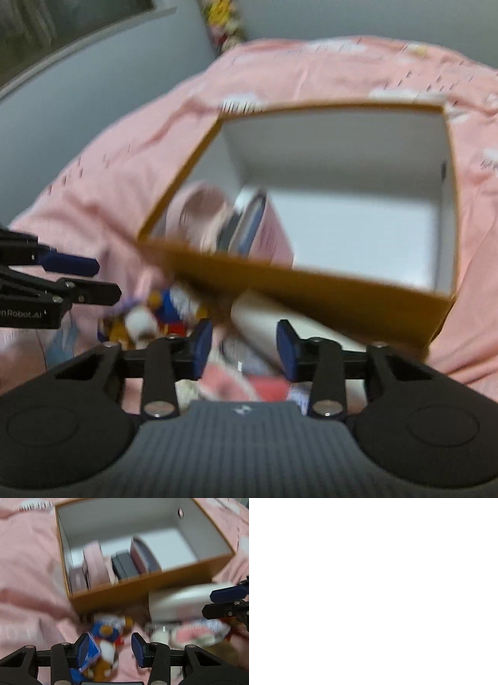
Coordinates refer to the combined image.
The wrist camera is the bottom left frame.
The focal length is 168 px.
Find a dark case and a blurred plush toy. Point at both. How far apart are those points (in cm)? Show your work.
Dark case: at (123, 565), depth ≈ 26.0 cm
Blurred plush toy: at (108, 638), depth ≈ 23.7 cm
Offset across the image ≈ 11.2 cm
Depth offset = 26.0 - 23.7 = 2.3 cm
Straight-line distance = √(offset across the image² + depth offset²) = √(11.2² + 2.3²) = 11.4 cm
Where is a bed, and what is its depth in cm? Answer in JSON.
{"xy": [0, 574], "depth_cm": 18.4}
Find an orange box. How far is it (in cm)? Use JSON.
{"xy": [132, 591], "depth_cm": 24.7}
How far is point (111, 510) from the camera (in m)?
0.35
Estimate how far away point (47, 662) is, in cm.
9.2
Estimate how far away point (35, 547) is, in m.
0.25
